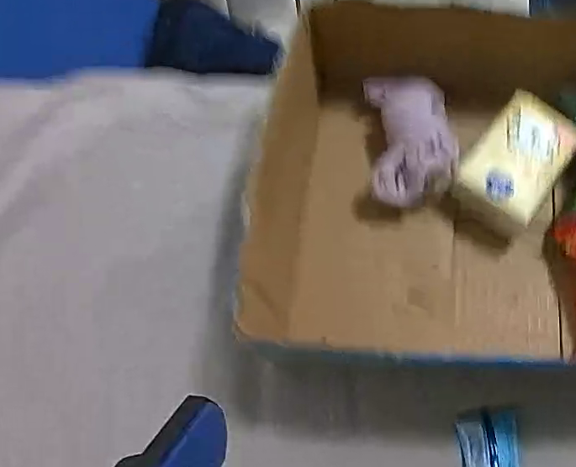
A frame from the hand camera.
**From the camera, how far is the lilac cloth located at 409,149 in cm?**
42.0 cm

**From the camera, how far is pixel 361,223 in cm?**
43.9 cm

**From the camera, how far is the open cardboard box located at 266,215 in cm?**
36.5 cm

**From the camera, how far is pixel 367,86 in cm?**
47.5 cm

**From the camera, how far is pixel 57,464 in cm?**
38.4 cm

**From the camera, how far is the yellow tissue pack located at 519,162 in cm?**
38.1 cm

